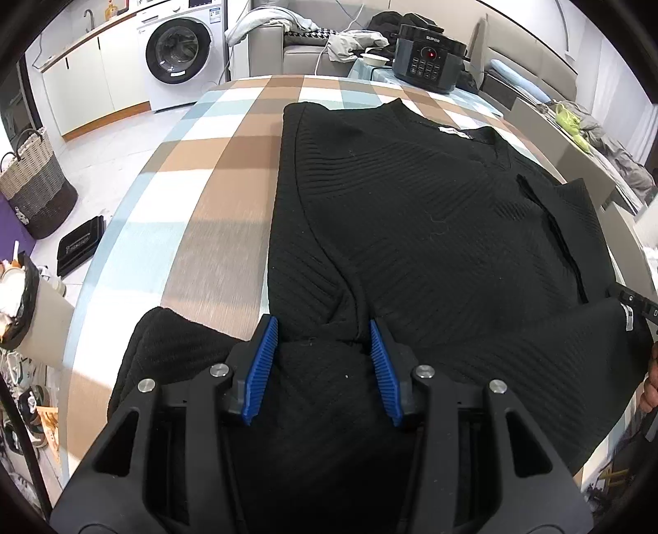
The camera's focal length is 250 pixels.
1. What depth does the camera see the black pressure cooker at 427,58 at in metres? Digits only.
0.682
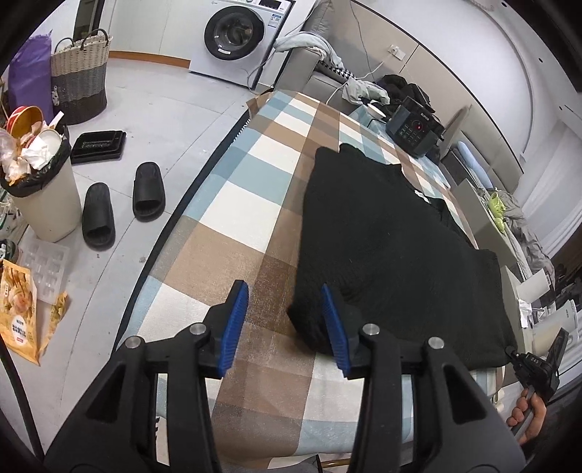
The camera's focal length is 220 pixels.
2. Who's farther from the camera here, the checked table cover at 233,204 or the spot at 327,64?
spot at 327,64
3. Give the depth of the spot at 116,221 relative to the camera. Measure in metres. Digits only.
0.655
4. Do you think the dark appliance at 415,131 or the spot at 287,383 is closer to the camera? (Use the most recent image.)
spot at 287,383
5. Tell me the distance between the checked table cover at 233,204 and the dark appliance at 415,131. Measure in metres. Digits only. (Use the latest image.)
1.152
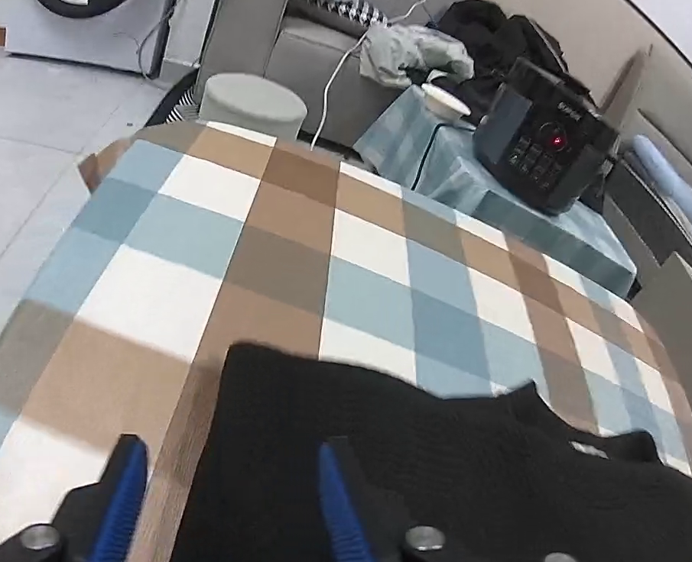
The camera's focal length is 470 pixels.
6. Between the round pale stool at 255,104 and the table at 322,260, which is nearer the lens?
table
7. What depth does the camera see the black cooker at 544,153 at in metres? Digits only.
0.927
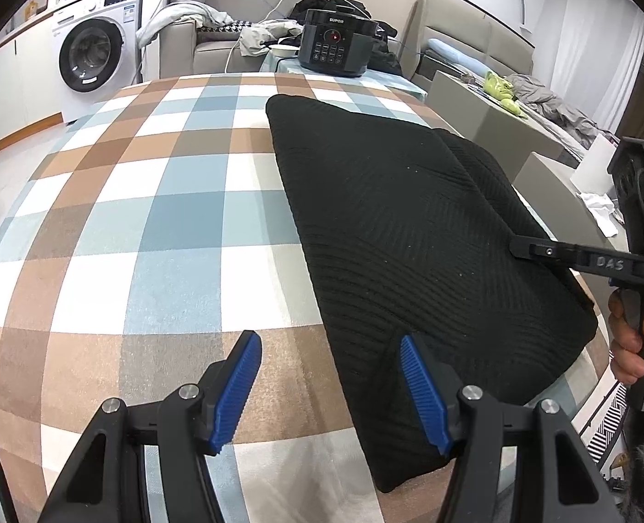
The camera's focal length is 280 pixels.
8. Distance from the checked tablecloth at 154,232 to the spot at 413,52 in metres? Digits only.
2.961
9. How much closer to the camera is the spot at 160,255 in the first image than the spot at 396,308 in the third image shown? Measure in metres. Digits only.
0.196
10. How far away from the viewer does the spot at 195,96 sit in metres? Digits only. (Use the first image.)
1.424
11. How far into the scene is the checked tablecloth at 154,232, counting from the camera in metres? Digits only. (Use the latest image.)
0.194
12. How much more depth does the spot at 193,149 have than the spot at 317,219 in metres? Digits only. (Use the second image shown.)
0.783
